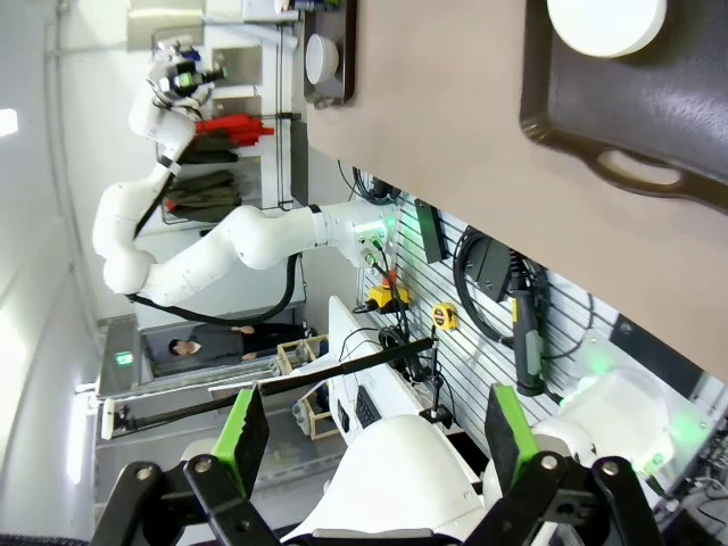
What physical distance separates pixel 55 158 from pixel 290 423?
3497 millimetres

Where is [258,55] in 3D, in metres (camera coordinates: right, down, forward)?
(-1.097, -2.242, 3.559)

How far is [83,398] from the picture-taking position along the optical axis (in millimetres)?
3319

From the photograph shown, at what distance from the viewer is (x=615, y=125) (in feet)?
1.02

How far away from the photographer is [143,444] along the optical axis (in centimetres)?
335.3

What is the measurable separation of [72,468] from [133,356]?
61.89 inches

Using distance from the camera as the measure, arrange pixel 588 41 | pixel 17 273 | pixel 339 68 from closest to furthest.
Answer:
pixel 588 41 → pixel 339 68 → pixel 17 273

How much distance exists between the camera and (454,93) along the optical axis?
1.707ft

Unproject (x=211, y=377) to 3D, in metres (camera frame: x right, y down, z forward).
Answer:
(-1.710, 1.024, 4.148)

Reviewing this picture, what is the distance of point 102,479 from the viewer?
3006mm

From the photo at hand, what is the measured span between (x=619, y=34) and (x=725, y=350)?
0.870ft

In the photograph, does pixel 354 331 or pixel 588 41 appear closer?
pixel 588 41

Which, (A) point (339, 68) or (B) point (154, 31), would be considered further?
(B) point (154, 31)

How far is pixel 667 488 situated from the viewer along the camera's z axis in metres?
0.40

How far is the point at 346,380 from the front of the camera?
4.677 feet

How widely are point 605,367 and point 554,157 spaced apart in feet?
1.05

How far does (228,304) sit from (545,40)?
4835 millimetres

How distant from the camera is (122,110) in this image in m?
3.29

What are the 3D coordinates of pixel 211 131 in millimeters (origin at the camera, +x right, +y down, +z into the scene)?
(-1555, -1475, 3662)

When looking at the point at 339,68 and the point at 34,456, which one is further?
the point at 34,456

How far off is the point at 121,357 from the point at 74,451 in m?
1.36

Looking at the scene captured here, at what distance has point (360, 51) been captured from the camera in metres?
0.75

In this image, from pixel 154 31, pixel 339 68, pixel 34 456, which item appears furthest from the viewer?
pixel 154 31
